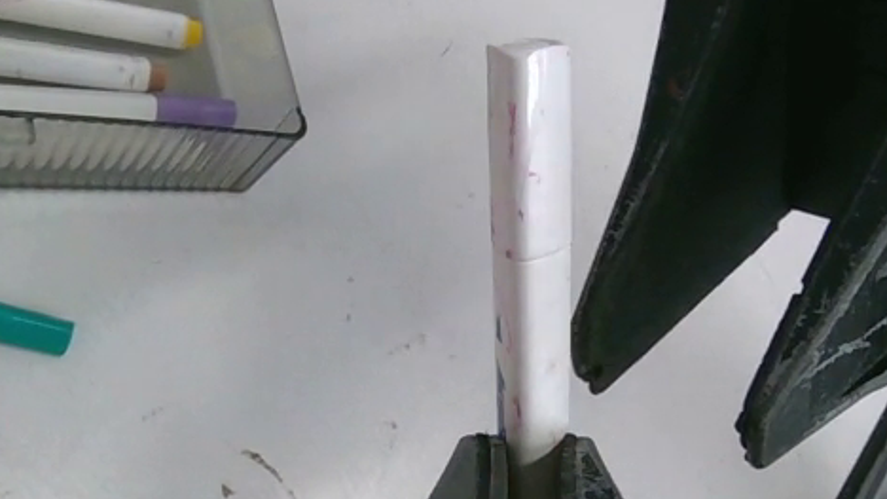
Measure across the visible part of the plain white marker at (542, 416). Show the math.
True size: about 1.1 cm
Opposite edges: (499, 417), (567, 416)
Apparent size = sqrt((567 - 499)^2 + (417 - 416)^2) = 68 px
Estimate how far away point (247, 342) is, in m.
0.307
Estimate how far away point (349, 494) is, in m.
0.317
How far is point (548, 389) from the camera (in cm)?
13.5
